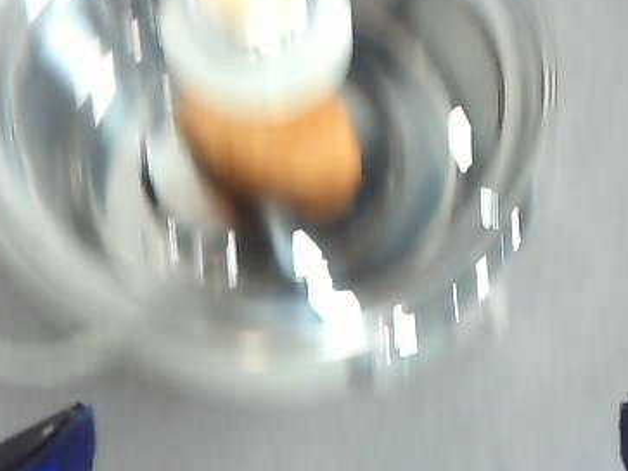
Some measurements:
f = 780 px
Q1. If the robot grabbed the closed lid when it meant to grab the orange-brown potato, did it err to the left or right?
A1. right

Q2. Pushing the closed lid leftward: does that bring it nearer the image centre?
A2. yes

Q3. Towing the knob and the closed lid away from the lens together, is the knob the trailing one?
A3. yes

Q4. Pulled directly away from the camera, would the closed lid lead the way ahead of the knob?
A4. yes

